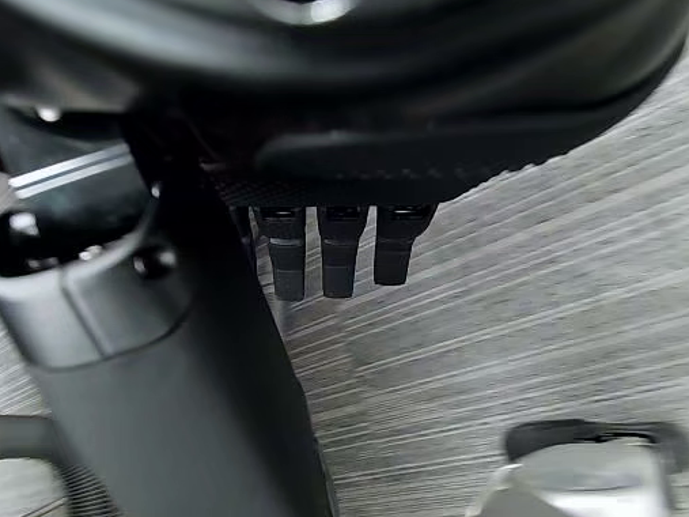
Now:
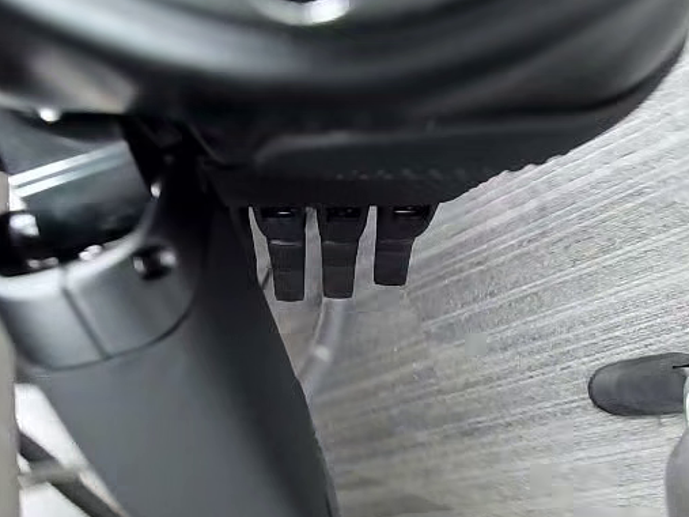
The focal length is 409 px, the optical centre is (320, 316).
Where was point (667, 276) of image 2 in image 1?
[579, 345]
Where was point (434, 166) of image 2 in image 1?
on the gripper
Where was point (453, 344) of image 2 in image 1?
[384, 391]
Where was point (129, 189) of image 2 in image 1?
on the gripper
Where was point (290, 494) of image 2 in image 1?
on the gripper
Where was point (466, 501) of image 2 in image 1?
out of view
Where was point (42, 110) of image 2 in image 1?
on the gripper
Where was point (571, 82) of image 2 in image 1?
on the gripper
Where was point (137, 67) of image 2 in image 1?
on the gripper
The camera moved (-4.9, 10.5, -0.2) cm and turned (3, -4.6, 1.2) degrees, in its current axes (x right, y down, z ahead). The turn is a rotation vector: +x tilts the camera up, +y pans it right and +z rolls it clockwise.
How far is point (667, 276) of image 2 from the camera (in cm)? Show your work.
Match in image 1: (579, 345)
Lens distortion: small
Corrected for the turn = (579, 345) rotated by (-3, 4.6, -1.2) degrees = (630, 363)
Disparity in y = 363 − 276 = 87 px
Pixels from centre = 363 − 316 = 47 px
Depth = (focal length × move down − pixels from centre × move ahead) ÷ disparity = (409 × 10.5 − 47 × (-0.2)) ÷ 87 = (4294.5 − (-9.4)) ÷ 87 = 4303.9 ÷ 87 = 49.5 cm
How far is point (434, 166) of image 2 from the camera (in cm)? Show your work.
Match in image 1: it moves with the camera, so can't triangulate
Depth by eye ≈ 5.9 cm
